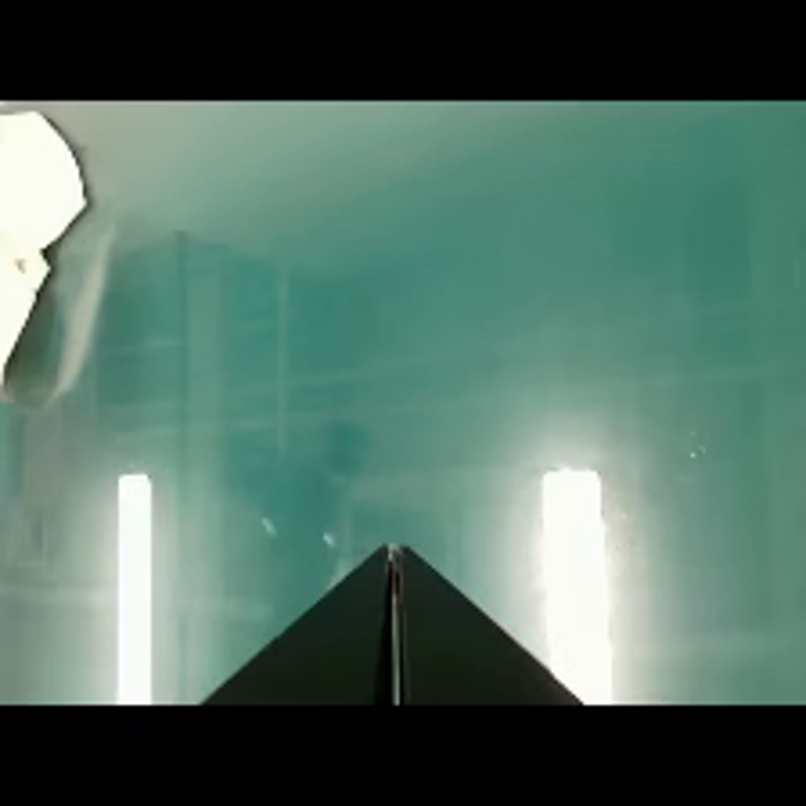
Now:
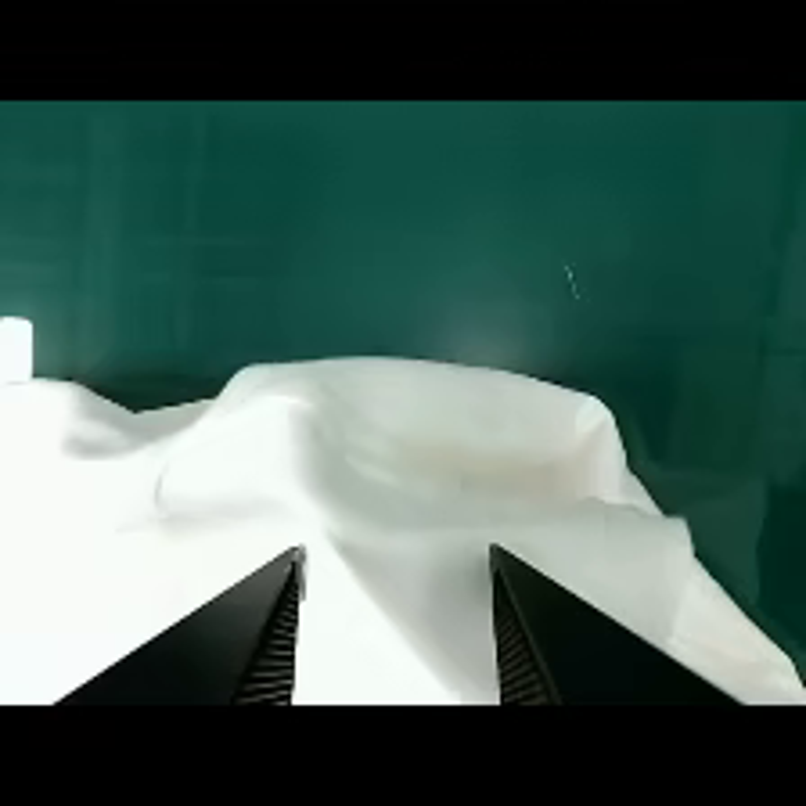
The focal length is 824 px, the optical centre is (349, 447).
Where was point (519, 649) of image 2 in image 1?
on the gripper
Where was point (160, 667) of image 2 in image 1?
on the gripper
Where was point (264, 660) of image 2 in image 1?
on the gripper
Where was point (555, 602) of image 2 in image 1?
on the gripper
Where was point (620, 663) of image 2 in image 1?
on the gripper
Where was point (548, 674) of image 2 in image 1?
on the gripper
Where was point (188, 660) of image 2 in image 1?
on the gripper
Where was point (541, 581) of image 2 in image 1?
on the gripper
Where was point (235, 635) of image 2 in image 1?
on the gripper
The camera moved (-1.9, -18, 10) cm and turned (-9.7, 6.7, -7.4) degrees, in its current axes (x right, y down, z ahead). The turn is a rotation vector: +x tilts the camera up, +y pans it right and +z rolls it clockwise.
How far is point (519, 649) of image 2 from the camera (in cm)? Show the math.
In image 1: it moves with the camera, so can't triangulate
Estimated depth ≈ 14.1 cm
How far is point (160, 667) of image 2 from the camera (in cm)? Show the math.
In image 1: it moves with the camera, so can't triangulate
Estimated depth ≈ 11.1 cm
